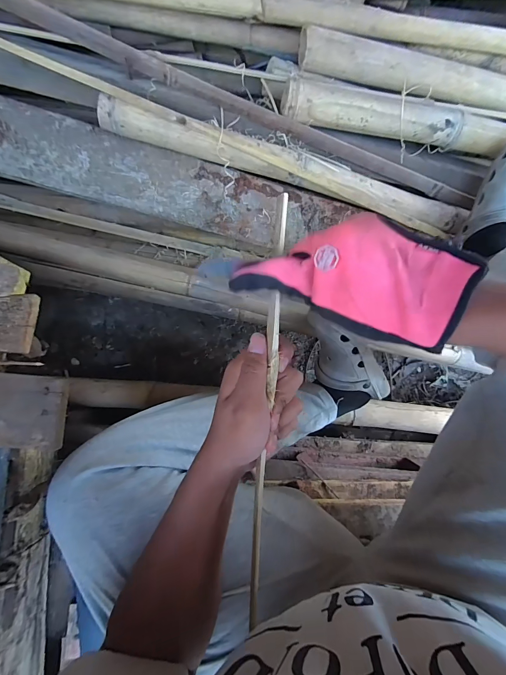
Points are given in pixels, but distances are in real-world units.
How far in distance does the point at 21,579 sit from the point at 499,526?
0.655 meters

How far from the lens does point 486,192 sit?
0.567m

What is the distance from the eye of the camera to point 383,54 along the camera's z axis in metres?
0.536

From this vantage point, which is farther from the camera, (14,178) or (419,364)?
(419,364)

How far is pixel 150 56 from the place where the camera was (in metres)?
0.495

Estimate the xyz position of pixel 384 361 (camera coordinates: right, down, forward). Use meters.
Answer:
(0.395, 0.071, 0.925)

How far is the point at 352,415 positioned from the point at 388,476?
0.157m

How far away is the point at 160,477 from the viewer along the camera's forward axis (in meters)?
0.397

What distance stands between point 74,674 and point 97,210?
68.6cm

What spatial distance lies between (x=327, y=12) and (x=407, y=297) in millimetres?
586

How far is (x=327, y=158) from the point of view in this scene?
0.575m

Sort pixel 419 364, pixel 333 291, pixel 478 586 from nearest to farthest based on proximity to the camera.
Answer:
pixel 333 291 < pixel 478 586 < pixel 419 364

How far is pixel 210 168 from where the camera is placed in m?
0.583

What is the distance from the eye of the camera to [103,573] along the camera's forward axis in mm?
365

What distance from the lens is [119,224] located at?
68.0cm

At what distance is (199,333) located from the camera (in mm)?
866

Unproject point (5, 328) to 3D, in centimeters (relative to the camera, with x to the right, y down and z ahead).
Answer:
(-27.4, -0.9, 37.4)

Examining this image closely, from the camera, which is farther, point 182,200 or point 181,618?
point 182,200

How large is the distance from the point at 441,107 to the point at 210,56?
1.592 ft

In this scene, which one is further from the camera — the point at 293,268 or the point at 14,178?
the point at 14,178

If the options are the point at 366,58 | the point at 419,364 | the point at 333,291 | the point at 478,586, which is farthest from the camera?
the point at 419,364

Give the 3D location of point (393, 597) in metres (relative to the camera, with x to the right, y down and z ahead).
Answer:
(0.120, 0.220, 0.260)

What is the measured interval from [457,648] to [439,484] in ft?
0.706
